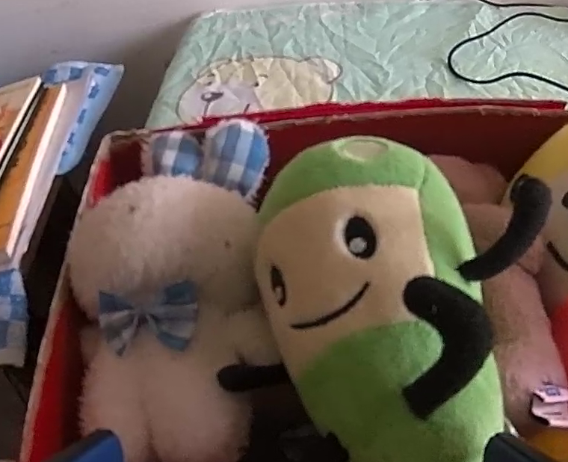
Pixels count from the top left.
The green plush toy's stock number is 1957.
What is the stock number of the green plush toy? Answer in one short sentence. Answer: The green plush toy's stock number is 1957.
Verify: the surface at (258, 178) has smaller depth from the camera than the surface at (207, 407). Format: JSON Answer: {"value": false}
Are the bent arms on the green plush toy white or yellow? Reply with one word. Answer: Black.
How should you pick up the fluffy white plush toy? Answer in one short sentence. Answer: Grip it gently around its soft body and lift it straight up, without pulling on its ears or bow.
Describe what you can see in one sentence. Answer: Several plush toys, including a fluffy white one with a checked bow and a green one with a smiling face, sit in a red box beside a pale green surface with a cartoon bear on it.
